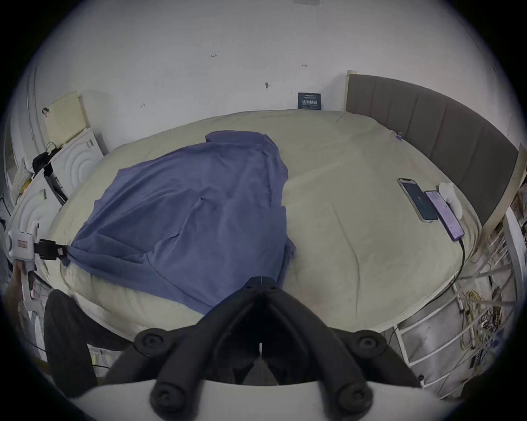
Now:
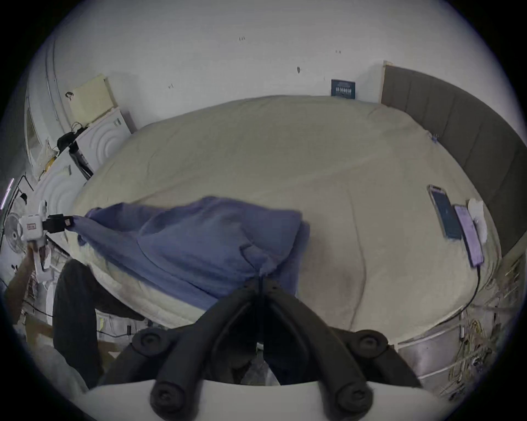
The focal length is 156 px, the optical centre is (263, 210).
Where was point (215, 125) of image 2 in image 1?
[190, 144]
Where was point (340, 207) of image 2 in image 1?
[322, 209]
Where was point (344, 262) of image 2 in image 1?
[335, 256]
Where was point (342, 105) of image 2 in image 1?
[310, 116]
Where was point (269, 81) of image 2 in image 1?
[239, 98]
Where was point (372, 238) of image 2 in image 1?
[356, 231]
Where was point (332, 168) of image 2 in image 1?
[309, 175]
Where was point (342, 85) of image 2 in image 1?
[308, 97]
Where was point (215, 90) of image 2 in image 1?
[186, 109]
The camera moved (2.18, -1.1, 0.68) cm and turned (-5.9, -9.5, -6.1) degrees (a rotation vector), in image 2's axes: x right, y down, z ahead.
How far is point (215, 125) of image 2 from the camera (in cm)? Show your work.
Same point in image 1: (190, 144)
Lens distortion: too large to triangulate
Depth by eye ≈ 53.9 cm
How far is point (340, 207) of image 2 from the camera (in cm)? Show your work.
Same point in image 1: (322, 209)
Lens distortion: too large to triangulate
Depth by eye ≈ 23.6 cm
